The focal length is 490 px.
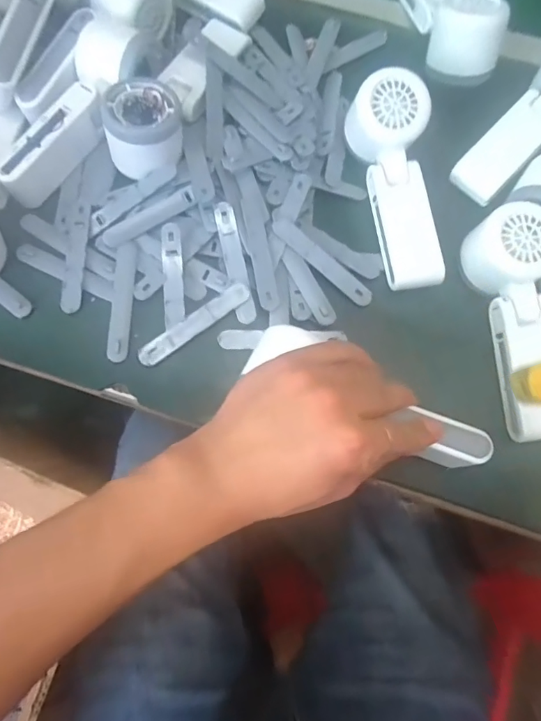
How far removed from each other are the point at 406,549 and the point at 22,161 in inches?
20.64

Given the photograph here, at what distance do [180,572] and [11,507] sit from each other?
0.220 metres

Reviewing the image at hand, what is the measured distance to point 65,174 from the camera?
0.398 meters

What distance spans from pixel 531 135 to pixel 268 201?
0.729 ft

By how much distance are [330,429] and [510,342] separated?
17.3cm

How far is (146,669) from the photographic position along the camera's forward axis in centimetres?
41.5

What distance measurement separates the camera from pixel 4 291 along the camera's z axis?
1.207ft

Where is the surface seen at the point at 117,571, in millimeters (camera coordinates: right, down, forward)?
(-76, 105, 243)

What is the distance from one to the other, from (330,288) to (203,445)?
168mm

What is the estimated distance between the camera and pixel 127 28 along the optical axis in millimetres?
397

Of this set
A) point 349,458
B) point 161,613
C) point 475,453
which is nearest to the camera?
point 349,458

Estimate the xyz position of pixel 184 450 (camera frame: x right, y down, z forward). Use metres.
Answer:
(-0.048, 0.050, 0.274)

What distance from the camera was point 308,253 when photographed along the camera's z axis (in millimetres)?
375

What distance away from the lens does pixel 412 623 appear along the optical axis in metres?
0.499

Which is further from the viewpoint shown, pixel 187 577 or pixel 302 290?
pixel 187 577

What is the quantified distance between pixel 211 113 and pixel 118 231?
0.123 metres

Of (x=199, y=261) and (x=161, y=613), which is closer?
(x=199, y=261)

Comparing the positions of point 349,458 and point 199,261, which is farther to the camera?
point 199,261

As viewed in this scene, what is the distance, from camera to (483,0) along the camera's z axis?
1.293 ft

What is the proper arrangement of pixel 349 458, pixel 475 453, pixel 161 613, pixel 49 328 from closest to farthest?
1. pixel 349 458
2. pixel 475 453
3. pixel 49 328
4. pixel 161 613

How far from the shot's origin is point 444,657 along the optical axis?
47.9 cm

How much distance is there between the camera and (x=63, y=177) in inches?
15.62

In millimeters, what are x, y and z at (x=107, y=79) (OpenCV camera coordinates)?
(-128, -221, 384)
